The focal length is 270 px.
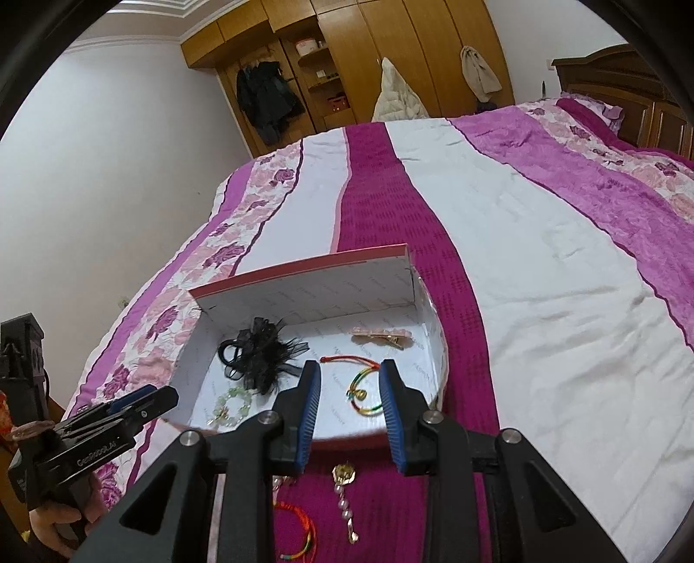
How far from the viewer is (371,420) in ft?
0.679

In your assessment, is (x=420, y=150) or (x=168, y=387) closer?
(x=168, y=387)

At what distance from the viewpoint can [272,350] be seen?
0.272m

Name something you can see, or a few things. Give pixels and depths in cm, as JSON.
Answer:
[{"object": "pink hair clip", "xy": [384, 336], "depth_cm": 26.1}]

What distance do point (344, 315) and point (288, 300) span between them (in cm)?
6.8

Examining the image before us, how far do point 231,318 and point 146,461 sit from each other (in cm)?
22.9

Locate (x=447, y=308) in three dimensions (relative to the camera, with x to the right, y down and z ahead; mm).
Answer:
(106, 9, 270)

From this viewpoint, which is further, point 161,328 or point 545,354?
point 161,328

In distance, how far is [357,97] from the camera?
188.2cm

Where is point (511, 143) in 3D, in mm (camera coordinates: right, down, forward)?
(592, -567, 703)

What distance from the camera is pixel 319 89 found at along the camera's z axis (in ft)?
7.130

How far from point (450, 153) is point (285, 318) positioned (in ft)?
2.549

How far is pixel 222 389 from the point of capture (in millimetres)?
274

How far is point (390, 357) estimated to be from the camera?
250mm

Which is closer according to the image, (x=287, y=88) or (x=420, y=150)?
(x=420, y=150)

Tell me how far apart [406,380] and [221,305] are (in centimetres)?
23.6

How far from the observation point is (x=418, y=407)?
8.7cm

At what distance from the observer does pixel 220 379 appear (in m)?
0.286
